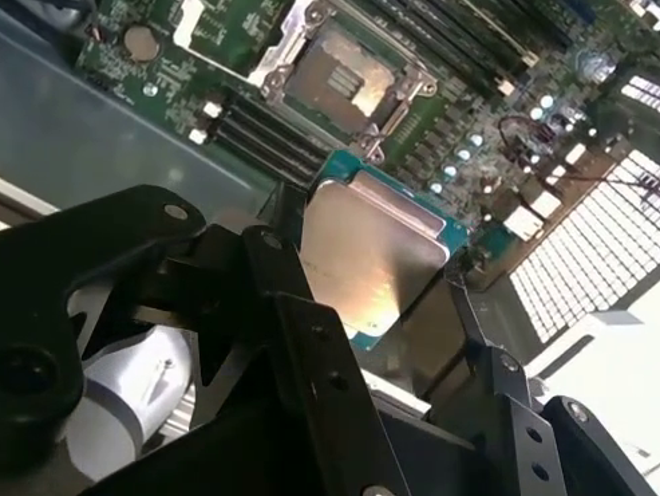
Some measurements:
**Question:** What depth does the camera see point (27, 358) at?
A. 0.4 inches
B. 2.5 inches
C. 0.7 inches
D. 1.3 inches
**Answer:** B

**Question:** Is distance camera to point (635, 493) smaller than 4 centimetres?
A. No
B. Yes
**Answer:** A

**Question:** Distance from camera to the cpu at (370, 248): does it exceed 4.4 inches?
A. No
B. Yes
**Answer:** B

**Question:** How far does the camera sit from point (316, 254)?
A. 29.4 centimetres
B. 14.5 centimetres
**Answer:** B

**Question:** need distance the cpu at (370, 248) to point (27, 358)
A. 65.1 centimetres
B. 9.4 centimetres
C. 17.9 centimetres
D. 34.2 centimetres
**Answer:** B

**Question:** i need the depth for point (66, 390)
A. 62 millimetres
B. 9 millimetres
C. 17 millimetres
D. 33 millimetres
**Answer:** A

